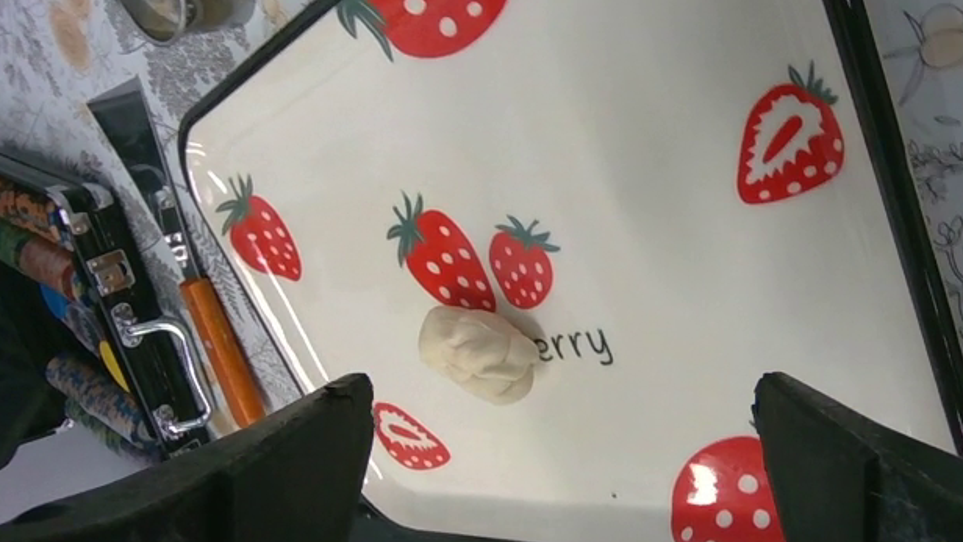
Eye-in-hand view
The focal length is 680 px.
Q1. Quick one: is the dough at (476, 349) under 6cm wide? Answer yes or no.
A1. yes

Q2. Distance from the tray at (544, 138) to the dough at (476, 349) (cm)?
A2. 9.1

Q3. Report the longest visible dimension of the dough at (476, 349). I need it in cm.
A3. 5.3

